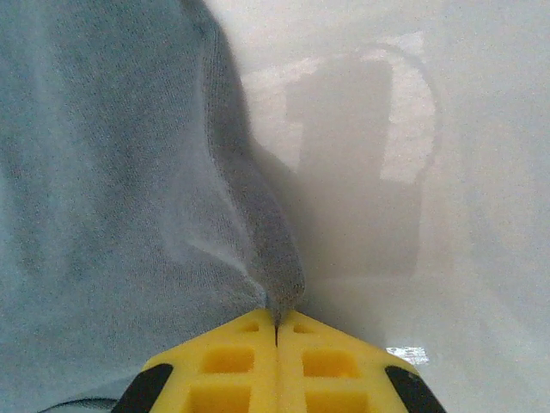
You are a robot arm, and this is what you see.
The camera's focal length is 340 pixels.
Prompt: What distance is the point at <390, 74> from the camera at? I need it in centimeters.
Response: Close to 8.4 centimeters.

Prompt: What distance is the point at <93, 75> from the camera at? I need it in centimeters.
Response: Close to 9.8 centimeters.

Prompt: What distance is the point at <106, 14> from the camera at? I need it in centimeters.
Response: Close to 9.3 centimeters.

